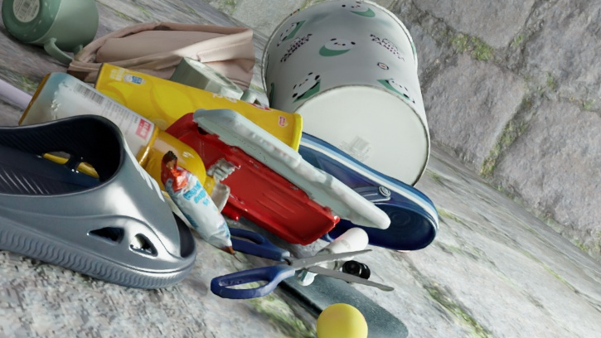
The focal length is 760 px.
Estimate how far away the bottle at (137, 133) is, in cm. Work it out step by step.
Opposite edges: (31, 98), (229, 188)
Actual size across the line of sight ≈ 19.0 cm
Apparent size = √((229 - 31)² + (188 - 98)²) = 217 px
Depth = focal length · actual size / apparent size = 760 · 19.0 / 217 = 66.5 cm
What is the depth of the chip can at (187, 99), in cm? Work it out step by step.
Opposite edges: (95, 85), (299, 140)
Actual size across the line of sight ≈ 21.7 cm
Apparent size = √((299 - 95)² + (140 - 85)²) = 211 px
Depth = focal length · actual size / apparent size = 760 · 21.7 / 211 = 78.2 cm
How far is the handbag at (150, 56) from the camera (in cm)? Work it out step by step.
Opposite edges: (73, 57), (255, 65)
Actual size across the line of sight ≈ 22.8 cm
Apparent size = √((255 - 73)² + (65 - 57)²) = 182 px
Depth = focal length · actual size / apparent size = 760 · 22.8 / 182 = 95.2 cm
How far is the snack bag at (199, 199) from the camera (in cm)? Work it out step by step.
Opposite edges: (162, 157), (233, 253)
Actual size across the line of sight ≈ 9.5 cm
Apparent size = √((233 - 162)² + (253 - 157)²) = 119 px
Depth = focal length · actual size / apparent size = 760 · 9.5 / 119 = 60.7 cm
